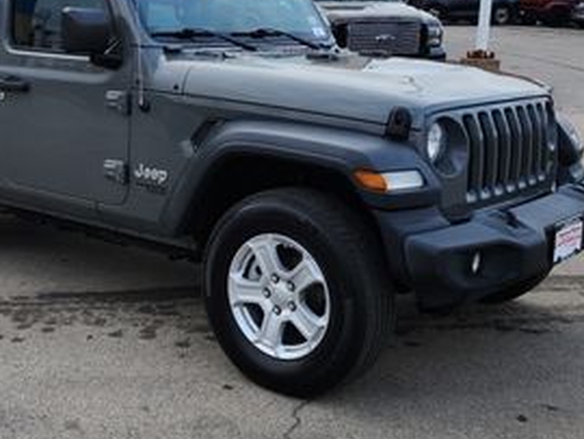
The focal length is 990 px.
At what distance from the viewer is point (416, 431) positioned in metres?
3.97

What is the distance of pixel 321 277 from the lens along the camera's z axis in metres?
3.98

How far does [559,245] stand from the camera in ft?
14.4

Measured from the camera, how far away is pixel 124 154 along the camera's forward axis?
4670 mm

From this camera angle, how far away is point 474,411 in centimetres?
418

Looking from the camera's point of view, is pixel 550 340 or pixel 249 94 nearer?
pixel 249 94

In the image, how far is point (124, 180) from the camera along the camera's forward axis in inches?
185

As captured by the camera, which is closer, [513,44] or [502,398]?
[502,398]

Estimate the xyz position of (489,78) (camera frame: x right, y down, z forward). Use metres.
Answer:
(0.94, -0.67, 4.81)

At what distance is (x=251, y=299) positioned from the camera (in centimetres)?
421

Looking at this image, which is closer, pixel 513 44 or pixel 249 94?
pixel 249 94

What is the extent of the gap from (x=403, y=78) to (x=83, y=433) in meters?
2.02

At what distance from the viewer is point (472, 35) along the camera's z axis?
29753 mm

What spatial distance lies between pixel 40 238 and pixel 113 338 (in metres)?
2.06

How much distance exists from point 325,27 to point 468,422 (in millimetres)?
2487

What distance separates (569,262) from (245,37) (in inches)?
107

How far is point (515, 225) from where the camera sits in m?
4.17

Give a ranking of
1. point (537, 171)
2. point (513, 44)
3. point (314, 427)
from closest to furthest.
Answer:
point (314, 427) < point (537, 171) < point (513, 44)

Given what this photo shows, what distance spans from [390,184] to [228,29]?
1.61m

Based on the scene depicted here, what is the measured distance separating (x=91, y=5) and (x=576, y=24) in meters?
32.9

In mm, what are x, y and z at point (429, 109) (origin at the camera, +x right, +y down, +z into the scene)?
(537, -436, 3951)

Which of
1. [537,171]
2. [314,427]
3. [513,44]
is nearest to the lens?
[314,427]

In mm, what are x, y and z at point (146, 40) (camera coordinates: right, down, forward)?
(-687, -845, 4601)
